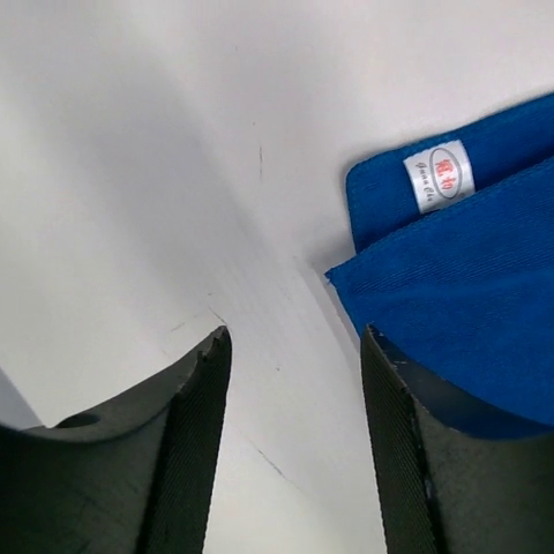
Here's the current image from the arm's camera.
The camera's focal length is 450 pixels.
> Suppose the photo fades out column by column, beginning on the right. Is the blue towel located at (526,289) gone before the middle of the picture?
Yes
> If the photo were rotated a quarter turn clockwise, would the label located at (438,176) end up nearer the top or bottom?
Bottom
